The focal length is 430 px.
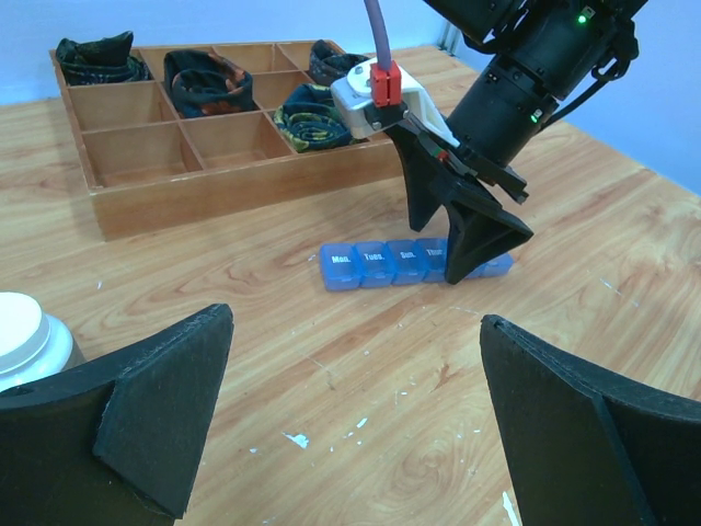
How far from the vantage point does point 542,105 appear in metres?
0.275

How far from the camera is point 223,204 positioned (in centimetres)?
38.4

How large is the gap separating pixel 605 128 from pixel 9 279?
2.710ft

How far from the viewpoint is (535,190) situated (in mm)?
514

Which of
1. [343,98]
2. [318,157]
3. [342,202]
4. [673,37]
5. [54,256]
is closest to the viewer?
[343,98]

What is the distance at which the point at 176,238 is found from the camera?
364 millimetres

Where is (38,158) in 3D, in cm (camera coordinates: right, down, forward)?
(-30.5, -10.4, 40.5)

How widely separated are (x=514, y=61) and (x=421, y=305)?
0.625 feet

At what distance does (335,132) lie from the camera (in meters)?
0.451

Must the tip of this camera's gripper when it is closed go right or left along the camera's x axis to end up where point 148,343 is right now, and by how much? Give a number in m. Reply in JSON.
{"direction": "left", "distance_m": 0.051}

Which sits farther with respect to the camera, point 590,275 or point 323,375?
point 590,275

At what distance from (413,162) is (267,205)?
148mm

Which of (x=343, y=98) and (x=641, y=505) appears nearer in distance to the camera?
(x=641, y=505)

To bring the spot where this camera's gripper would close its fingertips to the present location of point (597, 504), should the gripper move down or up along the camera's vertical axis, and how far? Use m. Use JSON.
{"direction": "down", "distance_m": 0.024}

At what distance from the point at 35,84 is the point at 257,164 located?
0.322 m

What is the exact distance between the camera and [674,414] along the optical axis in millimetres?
65

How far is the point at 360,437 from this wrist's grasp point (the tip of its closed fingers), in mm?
153

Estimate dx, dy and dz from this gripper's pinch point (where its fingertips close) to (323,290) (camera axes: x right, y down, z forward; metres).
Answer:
(-0.027, 0.001, 0.202)

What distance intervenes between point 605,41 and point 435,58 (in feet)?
1.864

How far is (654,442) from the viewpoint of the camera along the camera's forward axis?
0.062 m

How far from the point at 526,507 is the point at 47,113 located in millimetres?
561

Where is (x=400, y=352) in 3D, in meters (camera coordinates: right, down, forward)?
(0.032, 0.064, 0.323)

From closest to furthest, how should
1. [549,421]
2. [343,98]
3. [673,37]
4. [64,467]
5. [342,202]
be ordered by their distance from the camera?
[64,467] < [549,421] < [343,98] < [342,202] < [673,37]

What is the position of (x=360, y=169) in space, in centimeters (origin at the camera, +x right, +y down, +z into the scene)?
(0.4, -10.1, 44.4)

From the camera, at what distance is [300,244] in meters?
0.383

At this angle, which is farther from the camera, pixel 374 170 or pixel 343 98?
pixel 374 170

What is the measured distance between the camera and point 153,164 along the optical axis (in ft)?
1.365
